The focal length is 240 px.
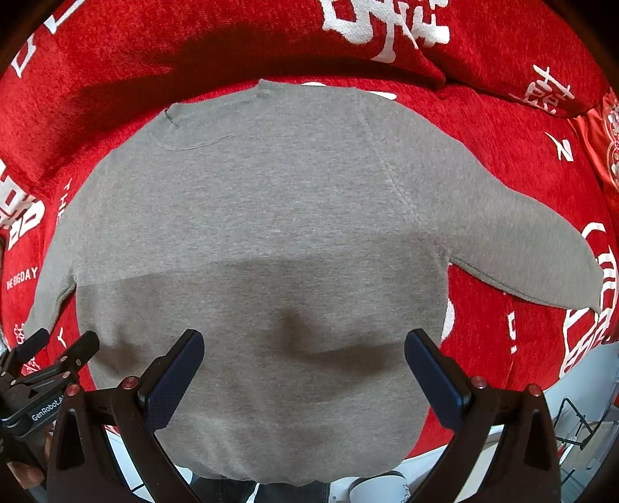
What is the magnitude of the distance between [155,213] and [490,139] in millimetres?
432

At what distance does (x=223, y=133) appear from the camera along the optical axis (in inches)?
8.76

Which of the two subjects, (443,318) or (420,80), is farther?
(420,80)

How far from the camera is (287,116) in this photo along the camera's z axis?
0.715 ft

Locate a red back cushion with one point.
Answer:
[232, 38]

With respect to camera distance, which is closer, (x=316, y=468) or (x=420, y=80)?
(x=316, y=468)

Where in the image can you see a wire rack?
(580,421)

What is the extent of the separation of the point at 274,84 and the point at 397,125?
0.150 meters

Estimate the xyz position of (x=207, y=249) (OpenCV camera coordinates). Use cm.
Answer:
(-8.7, -1.3, 20.2)

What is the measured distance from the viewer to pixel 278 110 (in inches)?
8.67

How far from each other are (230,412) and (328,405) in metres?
0.091

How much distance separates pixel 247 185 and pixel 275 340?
14.1 cm

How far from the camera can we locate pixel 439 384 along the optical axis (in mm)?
72

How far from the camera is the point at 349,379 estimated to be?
0.180 meters

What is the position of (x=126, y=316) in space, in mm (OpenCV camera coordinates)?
(-190, 57, 199)

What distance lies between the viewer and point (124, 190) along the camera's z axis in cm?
22.2

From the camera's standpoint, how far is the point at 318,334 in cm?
18.5

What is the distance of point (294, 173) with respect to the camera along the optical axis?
207 millimetres
